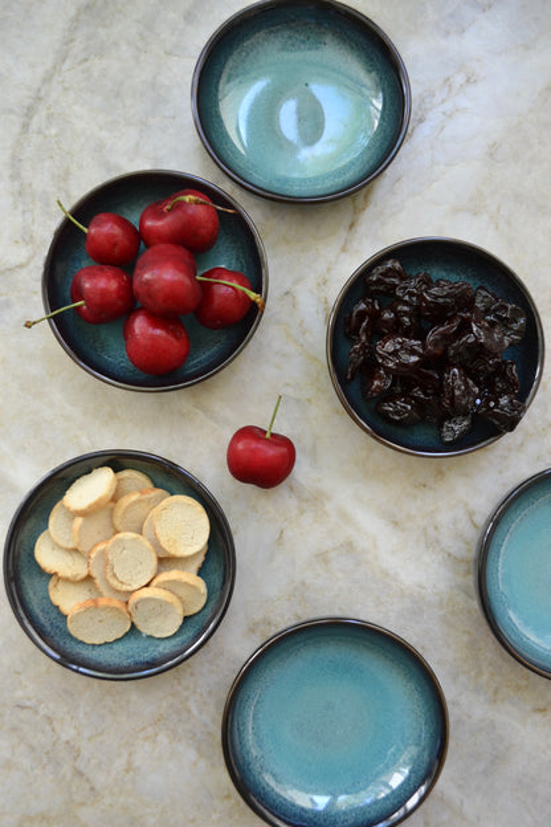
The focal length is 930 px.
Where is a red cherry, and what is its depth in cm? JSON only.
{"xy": [97, 294], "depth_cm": 37.3}
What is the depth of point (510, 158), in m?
0.42
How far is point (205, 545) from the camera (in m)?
0.40
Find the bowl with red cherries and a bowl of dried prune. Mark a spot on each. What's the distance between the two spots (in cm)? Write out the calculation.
Bowl with red cherries: at (155, 281), depth ≈ 36.1 cm
Bowl of dried prune: at (436, 346), depth ≈ 38.7 cm
Gap across the image ≈ 11.5 cm
Depth gap = 38.7 − 36.1 = 2.6 cm
Total distance = √(gap across the image² + depth gap²) = √(11.5² + 2.6²) = 11.8 cm
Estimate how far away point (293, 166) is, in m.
0.41
